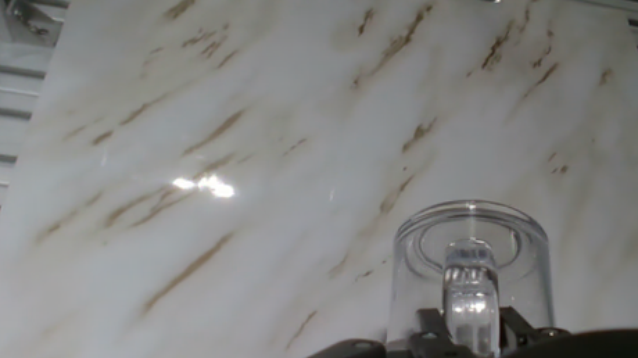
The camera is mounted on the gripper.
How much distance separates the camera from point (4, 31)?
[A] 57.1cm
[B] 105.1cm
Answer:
A
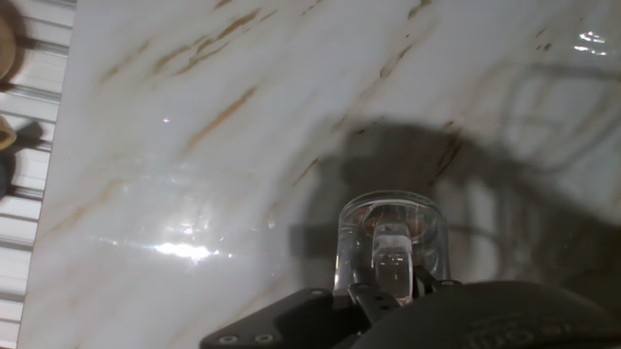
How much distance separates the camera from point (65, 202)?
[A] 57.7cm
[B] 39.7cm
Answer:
B
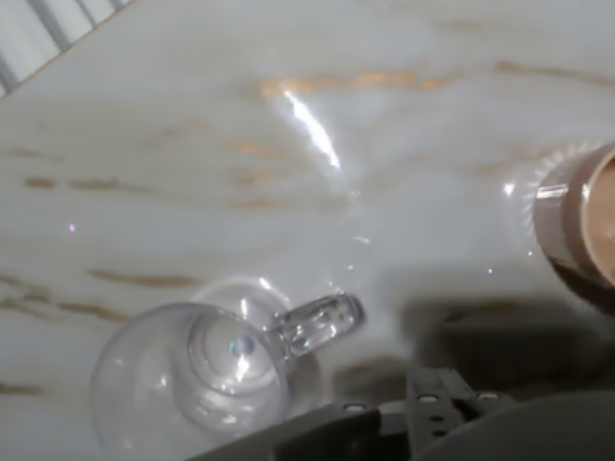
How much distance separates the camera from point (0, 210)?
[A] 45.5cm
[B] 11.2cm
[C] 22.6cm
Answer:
A
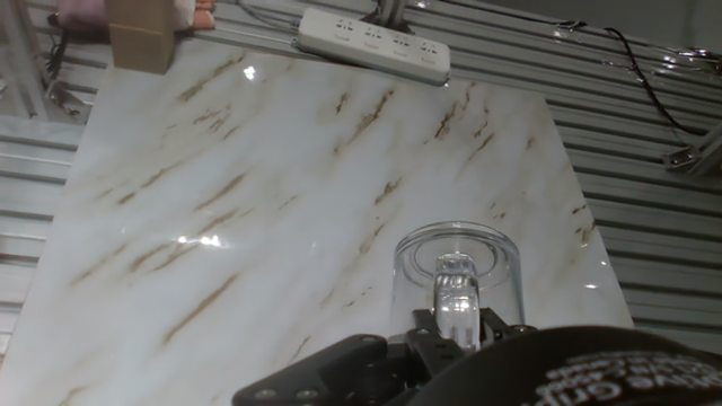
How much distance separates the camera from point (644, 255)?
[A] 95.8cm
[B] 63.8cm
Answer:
B
